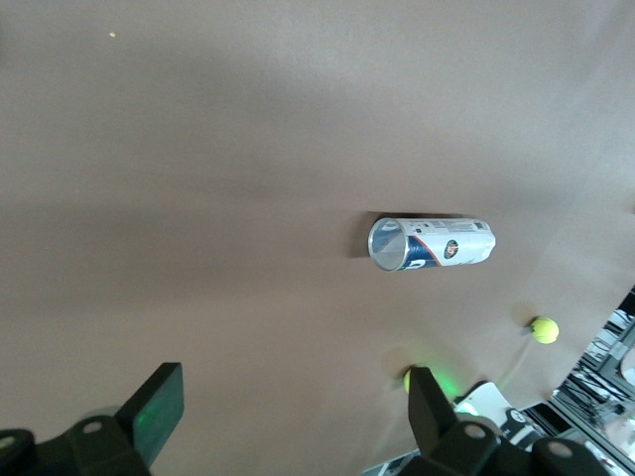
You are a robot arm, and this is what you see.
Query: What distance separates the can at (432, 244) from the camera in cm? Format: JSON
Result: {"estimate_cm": 53}
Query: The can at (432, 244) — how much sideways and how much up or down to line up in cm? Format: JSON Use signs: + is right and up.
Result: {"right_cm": 16, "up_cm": 3}
